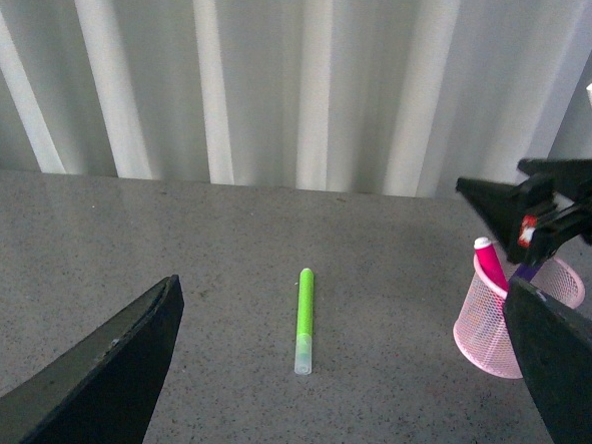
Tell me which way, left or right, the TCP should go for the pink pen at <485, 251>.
Going by the photo, right.
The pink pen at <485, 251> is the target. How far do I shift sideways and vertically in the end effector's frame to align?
Go 0.160 m right and 0.148 m down.
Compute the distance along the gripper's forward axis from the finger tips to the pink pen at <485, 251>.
0.221 m forward.
